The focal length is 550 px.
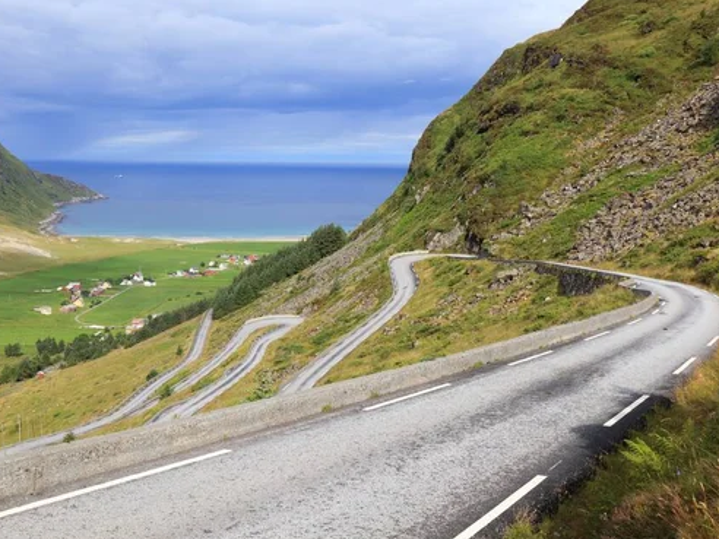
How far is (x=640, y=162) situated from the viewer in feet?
178

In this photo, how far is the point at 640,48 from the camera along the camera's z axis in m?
76.5

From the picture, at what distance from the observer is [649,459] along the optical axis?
7.27m

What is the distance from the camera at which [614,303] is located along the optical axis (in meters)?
28.9

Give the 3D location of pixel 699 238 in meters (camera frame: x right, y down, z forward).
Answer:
(24.11, -2.17, 38.78)

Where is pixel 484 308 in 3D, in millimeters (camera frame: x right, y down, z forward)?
(8315, 2641, 36459)

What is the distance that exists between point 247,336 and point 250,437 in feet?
203

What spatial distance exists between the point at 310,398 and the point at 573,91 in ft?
246

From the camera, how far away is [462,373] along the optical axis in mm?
16676

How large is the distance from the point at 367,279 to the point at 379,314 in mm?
16725

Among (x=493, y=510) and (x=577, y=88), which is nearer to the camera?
(x=493, y=510)

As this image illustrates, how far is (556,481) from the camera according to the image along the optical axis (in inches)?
357

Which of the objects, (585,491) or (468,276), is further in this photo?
(468,276)

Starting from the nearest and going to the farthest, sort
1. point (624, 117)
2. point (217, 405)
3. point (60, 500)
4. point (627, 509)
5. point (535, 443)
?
point (627, 509) < point (60, 500) < point (535, 443) < point (217, 405) < point (624, 117)

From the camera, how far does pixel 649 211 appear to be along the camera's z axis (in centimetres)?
4527

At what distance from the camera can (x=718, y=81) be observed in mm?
61452

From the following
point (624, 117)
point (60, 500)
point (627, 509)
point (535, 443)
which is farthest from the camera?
point (624, 117)

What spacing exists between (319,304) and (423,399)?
2388 inches

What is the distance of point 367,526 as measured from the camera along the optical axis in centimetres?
756

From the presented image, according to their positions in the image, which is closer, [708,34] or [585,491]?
[585,491]

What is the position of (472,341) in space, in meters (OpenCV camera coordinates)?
(5.94, 3.77, 28.75)

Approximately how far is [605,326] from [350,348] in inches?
836

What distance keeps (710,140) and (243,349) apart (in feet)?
170
